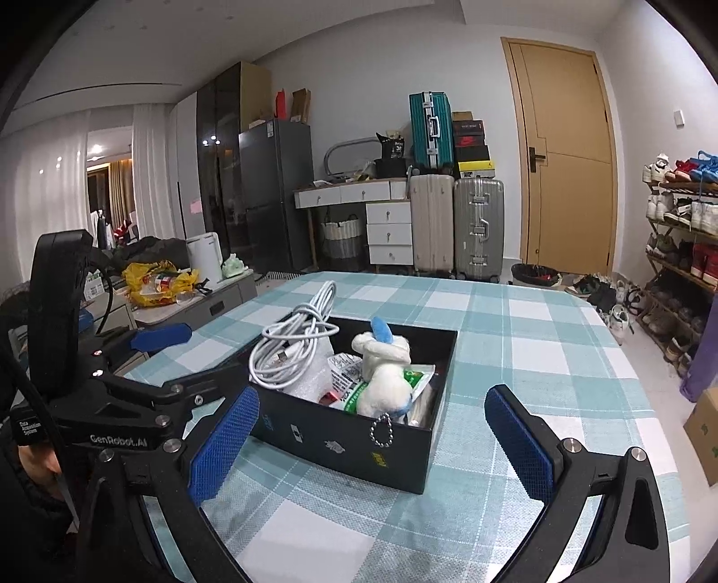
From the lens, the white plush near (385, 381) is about 17.5cm away.
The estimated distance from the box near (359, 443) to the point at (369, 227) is 198.3cm.
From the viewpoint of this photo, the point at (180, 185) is 252.5cm away.
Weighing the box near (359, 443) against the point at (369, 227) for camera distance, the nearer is the box near (359, 443).
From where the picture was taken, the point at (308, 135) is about 222.7cm away.
